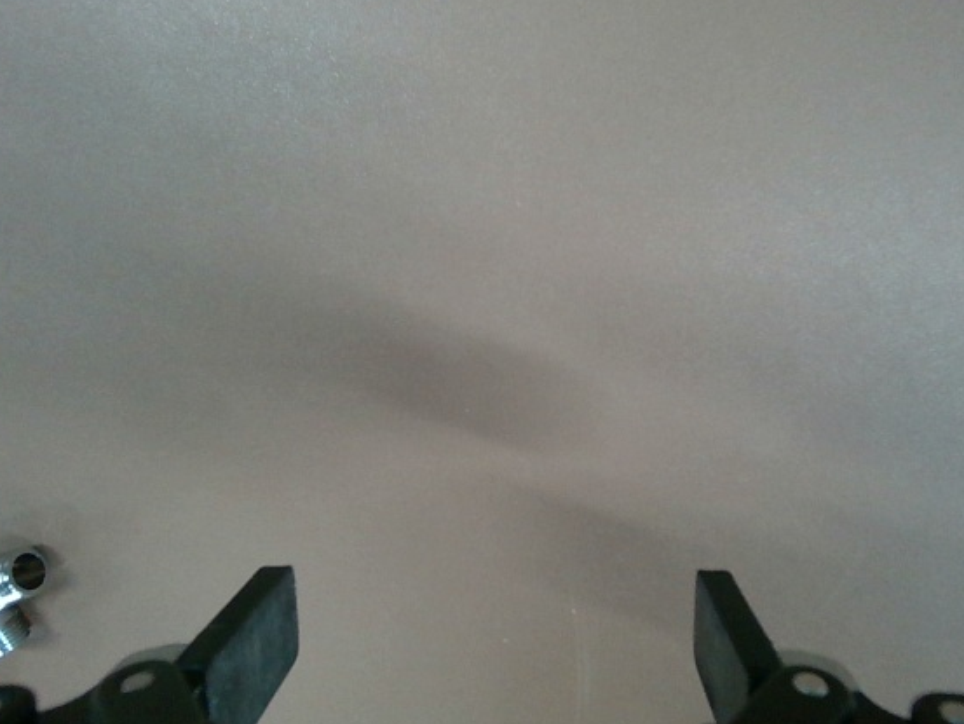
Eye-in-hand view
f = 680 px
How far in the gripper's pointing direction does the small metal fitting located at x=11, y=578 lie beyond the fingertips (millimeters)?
roughly 84 mm
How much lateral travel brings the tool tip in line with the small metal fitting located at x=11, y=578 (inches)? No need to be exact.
7 in to the left
